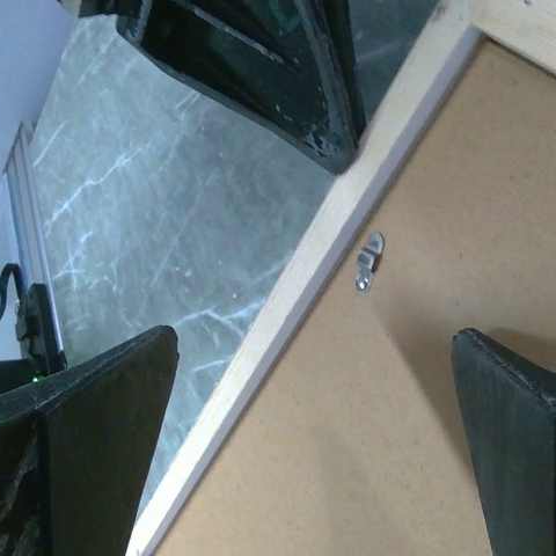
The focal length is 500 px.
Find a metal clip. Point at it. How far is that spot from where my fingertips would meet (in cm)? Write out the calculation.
Where the fingertips would meet: at (314, 339), depth ≈ 14.9 cm
Metal clip: at (370, 254), depth ≈ 18.4 cm
Ahead = object depth - fingertip depth = 18.4 - 14.9 = 3.5 cm
Right of the fingertips ≈ 1.9 cm
Down from the fingertips ≈ -2.7 cm
Total distance = √(ahead² + right² + down²) = √(3.5² + 1.9² + (-2.7)²) = 4.8 cm
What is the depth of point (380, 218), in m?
0.182
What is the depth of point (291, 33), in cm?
15.5
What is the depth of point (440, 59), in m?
0.155
